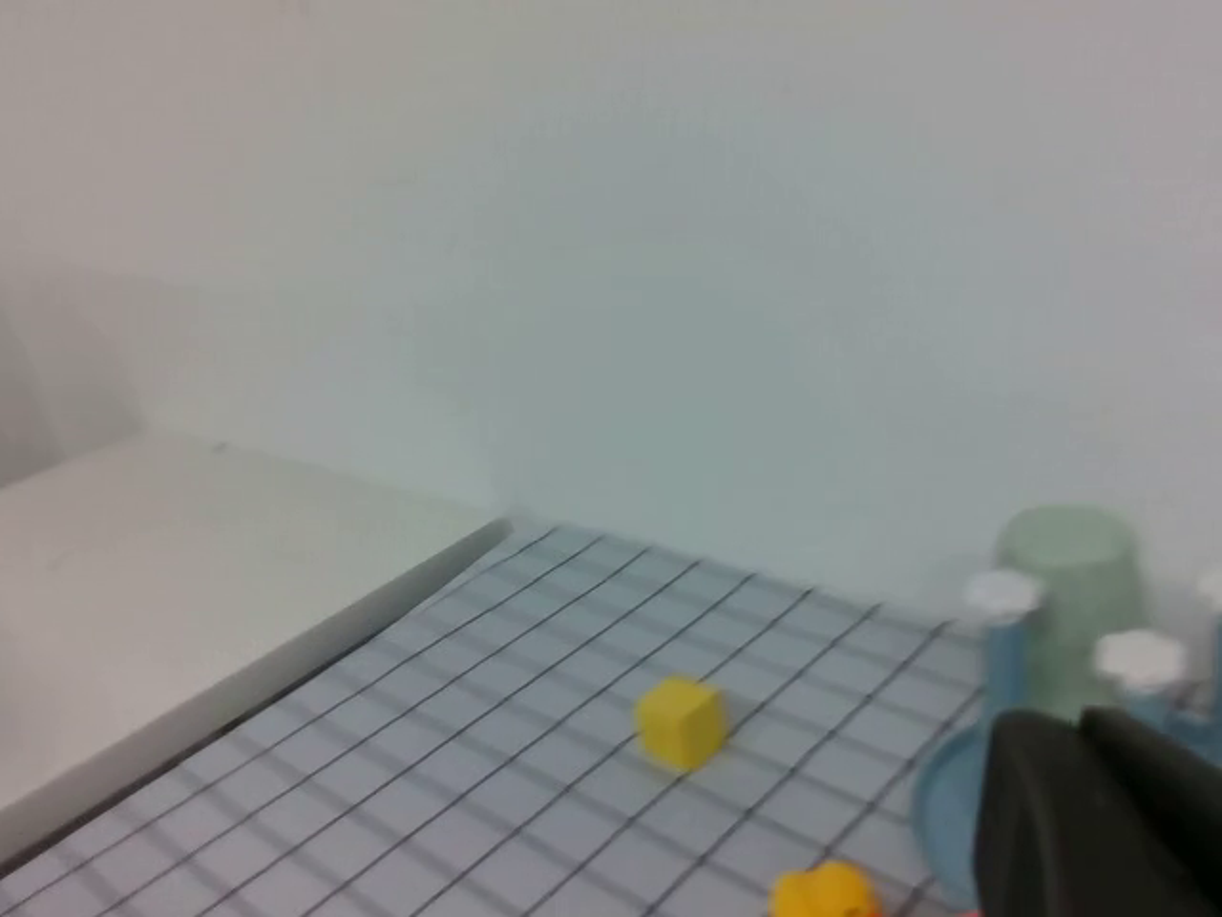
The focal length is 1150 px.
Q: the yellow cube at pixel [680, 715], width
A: 46 mm
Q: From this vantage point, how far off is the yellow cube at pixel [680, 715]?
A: 548 mm
